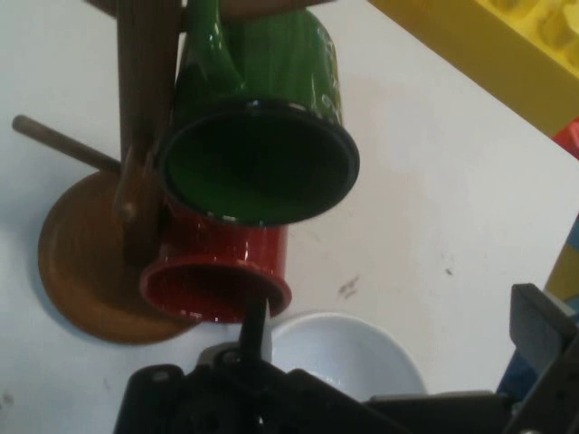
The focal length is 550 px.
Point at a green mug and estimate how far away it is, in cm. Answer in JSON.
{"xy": [258, 153], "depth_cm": 29.9}
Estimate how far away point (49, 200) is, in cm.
44.9
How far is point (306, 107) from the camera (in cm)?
21.3
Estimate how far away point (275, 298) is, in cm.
38.1
